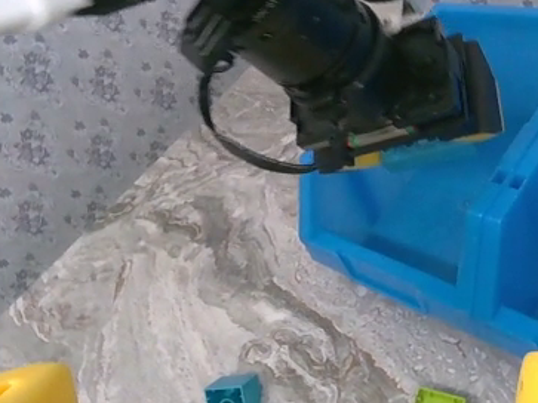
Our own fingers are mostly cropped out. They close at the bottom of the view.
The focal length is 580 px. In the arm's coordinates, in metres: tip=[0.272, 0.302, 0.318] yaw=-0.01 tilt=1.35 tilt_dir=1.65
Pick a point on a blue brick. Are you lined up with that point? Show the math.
Blue brick: pixel (233, 399)
Spot straight below the gripper: below the picture
Offset right in the picture ~ -0.159 m
Offset up in the picture ~ 0.169 m
Picture right, in the arm's axes = (cos(yaw), sin(yaw)) = (cos(-0.01), sin(-0.01)) = (1.000, -0.010)
Picture up, in the arm's axes = (-sin(yaw), cos(yaw)) = (0.010, 1.000)
Move = offset right * picture right + offset up * picture up = -0.159 * (1.000, -0.010) + 0.169 * (0.010, 1.000) = (-0.157, 0.171) m
Target = tip + move = (0.272, 0.302) + (-0.157, 0.171) = (0.115, 0.473) m
Distance to move = sqrt((-0.157)**2 + 0.171**2) = 0.232 m
Lined up (within 0.02 m)? 0.232 >= 0.02, so no
